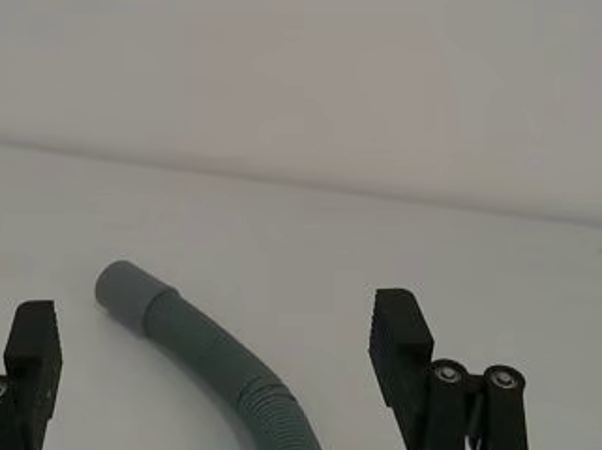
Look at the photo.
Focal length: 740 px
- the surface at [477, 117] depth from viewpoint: 44.0 cm
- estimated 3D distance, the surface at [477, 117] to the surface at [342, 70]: 8.1 cm
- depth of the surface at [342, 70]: 44.2 cm
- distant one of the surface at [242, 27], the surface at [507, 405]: the surface at [242, 27]
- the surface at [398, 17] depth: 42.0 cm
